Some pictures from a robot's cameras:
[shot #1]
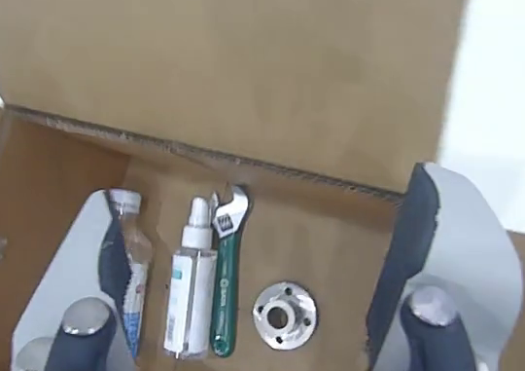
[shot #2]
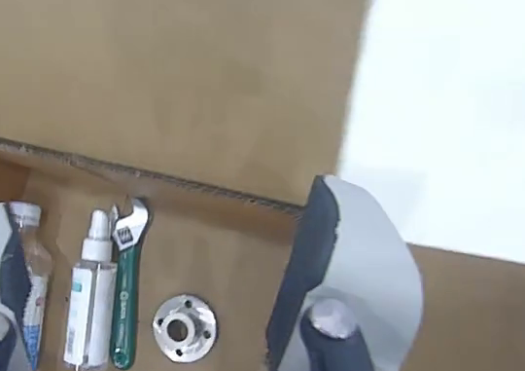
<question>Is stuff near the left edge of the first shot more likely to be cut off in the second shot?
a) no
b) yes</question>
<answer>b) yes</answer>
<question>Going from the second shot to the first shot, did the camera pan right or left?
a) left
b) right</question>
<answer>a) left</answer>
